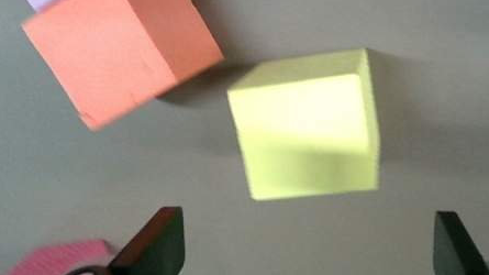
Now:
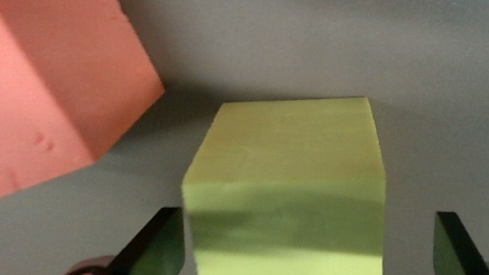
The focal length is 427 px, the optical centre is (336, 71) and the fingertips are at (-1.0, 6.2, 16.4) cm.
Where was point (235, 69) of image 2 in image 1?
[269, 39]
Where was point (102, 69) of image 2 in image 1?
[181, 33]
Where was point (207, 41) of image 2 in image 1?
[248, 19]
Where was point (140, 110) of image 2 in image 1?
[205, 62]
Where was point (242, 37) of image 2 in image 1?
[272, 14]
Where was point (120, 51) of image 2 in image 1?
[192, 25]
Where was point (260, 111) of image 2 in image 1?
[286, 61]
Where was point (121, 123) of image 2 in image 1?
[193, 66]
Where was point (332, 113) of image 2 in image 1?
[336, 56]
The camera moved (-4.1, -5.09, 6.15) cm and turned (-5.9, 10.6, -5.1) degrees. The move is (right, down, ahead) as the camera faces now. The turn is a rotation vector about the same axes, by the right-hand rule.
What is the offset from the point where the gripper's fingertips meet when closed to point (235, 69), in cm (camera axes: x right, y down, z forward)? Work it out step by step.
Match in image 1: (269, 39)
Lens distortion: small
Corrected for the turn = (269, 39) rotated by (5.9, -10.6, 5.1) degrees = (188, -18)
Parallax in y = -18 - 69 = -87 px
Pixels from centre = -18 - 71 = -89 px
Depth = (focal length * move down - pixels from centre * move ahead) / parallax = (427 * (-5.09) - (-89) * 6.15) / (-87) = (-2173.43 - (-547.35)) / (-87) = -1626.08 / (-87) = 18.7 cm
Right of the camera = (x - centre x) * depth / focal length = (235 - 336) * 18.7 / 427 = -4.4 cm
Down from the camera = (y - centre y) * depth / focal length = (69 - 71) * 18.7 / 427 = -0.1 cm
From the fingertips = (right, down, depth) - fingertips = (-4.4, -0.1, 18.7) - (-1.0, 6.2, 16.4) = (-3.4, -6.3, 2.3) cm
Between the fingers? no
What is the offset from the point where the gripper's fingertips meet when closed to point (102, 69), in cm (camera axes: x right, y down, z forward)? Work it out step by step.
Match in image 1: (181, 33)
Lens distortion: small
Corrected for the turn = (181, 33) rotated by (5.9, -10.6, 5.1) degrees = (87, -37)
Parallax in y = -37 - 69 = -106 px
Pixels from centre = -37 - 71 = -108 px
Depth = (focal length * move down - pixels from centre * move ahead) / parallax = (427 * (-5.09) - (-108) * 6.15) / (-106) = (-2173.43 - (-664.2)) / (-106) = -1509.23 / (-106) = 14.2 cm
Right of the camera = (x - centre x) * depth / focal length = (102 - 336) * 14.2 / 427 = -7.8 cm
Down from the camera = (y - centre y) * depth / focal length = (69 - 71) * 14.2 / 427 = -0.1 cm
From the fingertips = (right, down, depth) - fingertips = (-7.8, -0.1, 14.2) - (-1.0, 6.2, 16.4) = (-6.8, -6.3, -2.2) cm
Between the fingers? no
